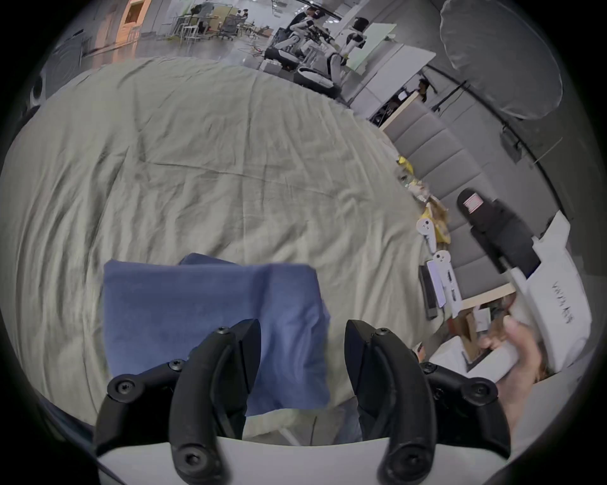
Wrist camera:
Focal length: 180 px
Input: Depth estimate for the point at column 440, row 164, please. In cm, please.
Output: 66.6
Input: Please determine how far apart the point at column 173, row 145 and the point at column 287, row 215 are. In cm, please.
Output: 22.9
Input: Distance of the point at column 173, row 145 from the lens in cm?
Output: 21.4
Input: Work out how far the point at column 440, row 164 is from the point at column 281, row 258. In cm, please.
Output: 91.9
